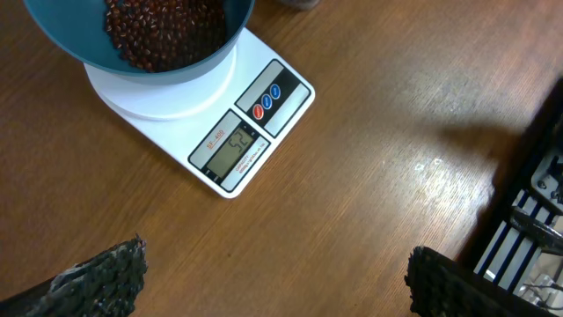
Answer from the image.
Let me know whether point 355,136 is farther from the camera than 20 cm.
Yes.

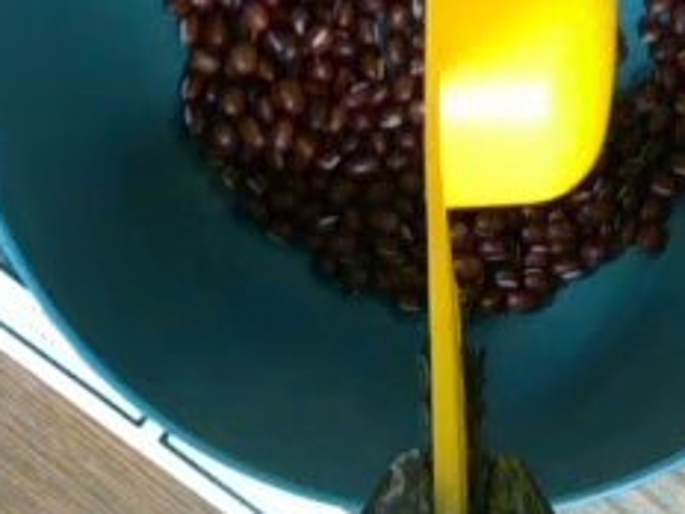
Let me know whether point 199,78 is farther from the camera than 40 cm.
No.

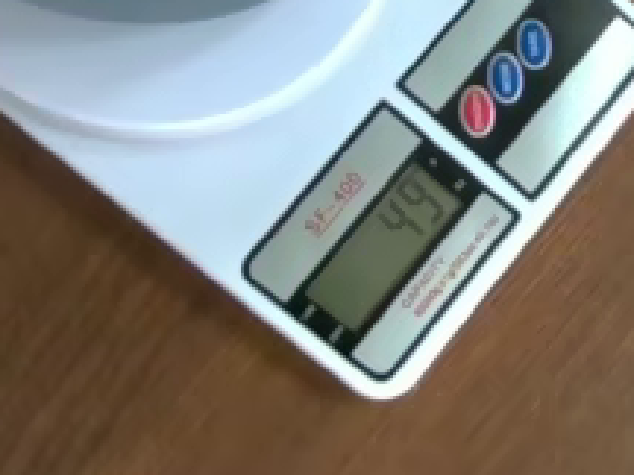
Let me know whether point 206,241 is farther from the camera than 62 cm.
No.

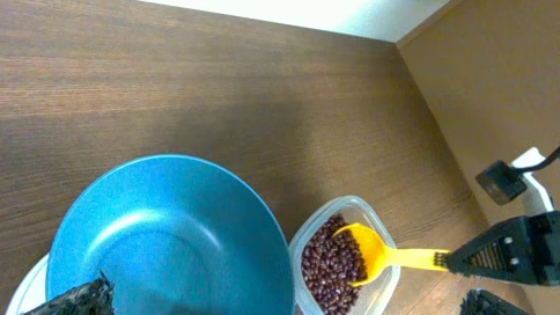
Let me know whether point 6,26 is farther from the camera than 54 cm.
No.

